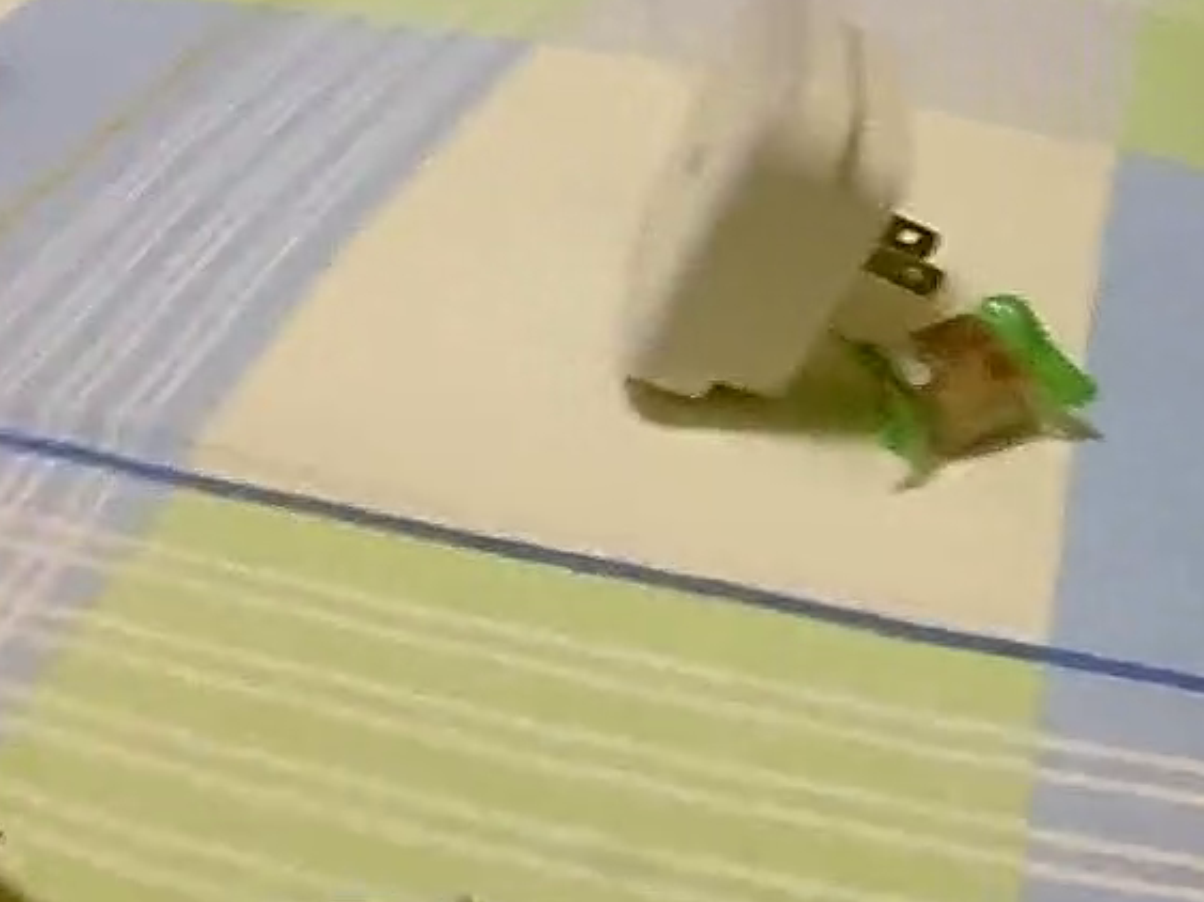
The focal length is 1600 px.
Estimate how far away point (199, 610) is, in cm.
23.7
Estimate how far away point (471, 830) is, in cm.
21.4
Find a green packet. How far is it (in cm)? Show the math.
Pixel: (982, 381)
Endpoints: (881, 410), (1064, 350)
Size in the image = sqrt((1064 - 881)^2 + (410 - 350)^2) = 193 px
Actual size ≈ 3.6 cm
Depth = focal length * actual size / size in the image = 1600 * 3.6 / 193 = 29.8 cm
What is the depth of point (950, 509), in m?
0.275
